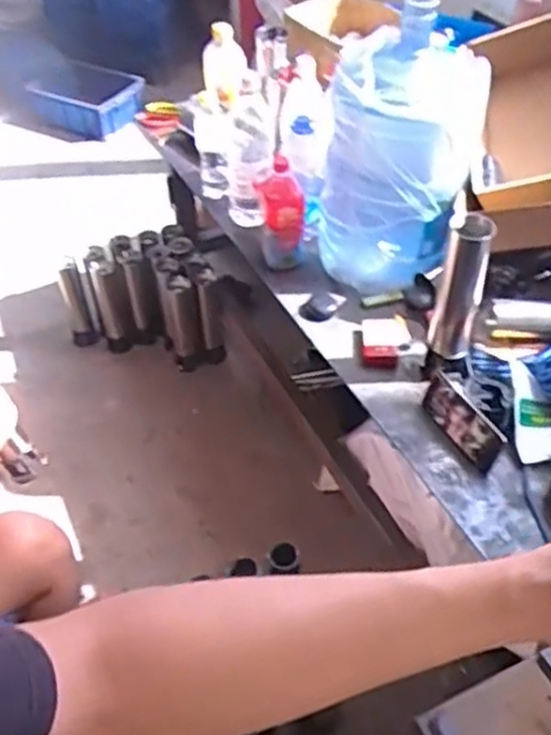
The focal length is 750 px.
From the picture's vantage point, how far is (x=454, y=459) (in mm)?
1123

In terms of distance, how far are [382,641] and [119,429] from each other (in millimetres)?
1611

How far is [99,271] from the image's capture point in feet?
6.533

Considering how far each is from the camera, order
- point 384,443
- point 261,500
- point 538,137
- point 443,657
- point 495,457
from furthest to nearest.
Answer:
1. point 261,500
2. point 384,443
3. point 538,137
4. point 495,457
5. point 443,657

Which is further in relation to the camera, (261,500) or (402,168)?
(261,500)

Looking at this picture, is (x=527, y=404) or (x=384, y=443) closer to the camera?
(x=527, y=404)

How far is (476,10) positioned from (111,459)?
1.720m

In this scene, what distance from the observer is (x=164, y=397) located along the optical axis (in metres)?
2.021

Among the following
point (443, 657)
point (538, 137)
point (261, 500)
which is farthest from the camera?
point (261, 500)

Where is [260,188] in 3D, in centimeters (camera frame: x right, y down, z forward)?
(-3.0, -34.6, 143.6)

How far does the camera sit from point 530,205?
1176 mm

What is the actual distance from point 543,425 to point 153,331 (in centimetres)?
123.6

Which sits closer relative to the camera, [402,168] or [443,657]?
[443,657]

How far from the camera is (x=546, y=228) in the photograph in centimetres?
118.1

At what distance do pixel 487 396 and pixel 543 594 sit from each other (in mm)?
771

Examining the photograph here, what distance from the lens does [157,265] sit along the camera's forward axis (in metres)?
1.950

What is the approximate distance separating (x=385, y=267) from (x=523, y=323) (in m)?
0.271

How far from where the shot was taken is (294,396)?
2016mm

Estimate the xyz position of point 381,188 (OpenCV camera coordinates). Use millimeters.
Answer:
(186, -312, 1292)

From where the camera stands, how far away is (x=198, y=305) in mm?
1980

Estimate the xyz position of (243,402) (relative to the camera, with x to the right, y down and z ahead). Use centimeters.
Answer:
(-8.7, 9.4, 202.1)

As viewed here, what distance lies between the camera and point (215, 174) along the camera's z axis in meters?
1.572

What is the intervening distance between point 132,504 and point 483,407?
1000 mm
